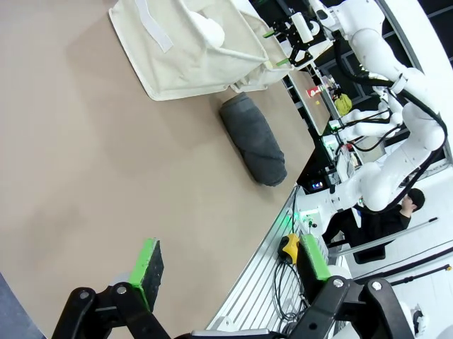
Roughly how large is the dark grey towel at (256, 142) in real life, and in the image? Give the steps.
Real span ~ 20.6 cm
Edge pixels: (232, 98), (278, 184)
Apparent span = sqrt((278 - 232)**2 + (184 - 98)**2) = 98 px
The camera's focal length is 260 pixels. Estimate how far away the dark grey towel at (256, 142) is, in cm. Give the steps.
Depth = focal length * real span / apparent span = 260 * 20.6 / 98 = 54.7 cm
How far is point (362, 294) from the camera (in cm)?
9.2
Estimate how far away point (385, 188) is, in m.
0.811
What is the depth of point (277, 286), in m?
0.742
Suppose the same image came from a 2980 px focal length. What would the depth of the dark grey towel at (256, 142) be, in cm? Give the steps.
Depth = focal length * real span / apparent span = 2980 * 20.6 / 98 = 626.4 cm
